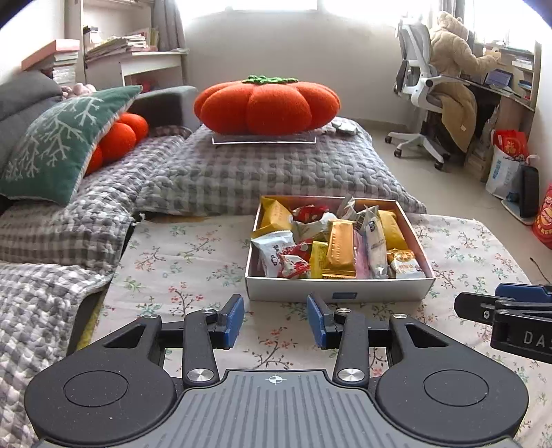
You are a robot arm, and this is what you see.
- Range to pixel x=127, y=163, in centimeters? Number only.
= 53.2
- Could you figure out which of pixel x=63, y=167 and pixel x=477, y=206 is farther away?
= pixel x=477, y=206
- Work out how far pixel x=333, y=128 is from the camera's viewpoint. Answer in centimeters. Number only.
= 66.5
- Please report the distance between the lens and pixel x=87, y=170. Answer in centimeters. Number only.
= 47.7
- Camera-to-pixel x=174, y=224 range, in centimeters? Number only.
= 44.2
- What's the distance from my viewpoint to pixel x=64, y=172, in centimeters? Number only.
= 38.0
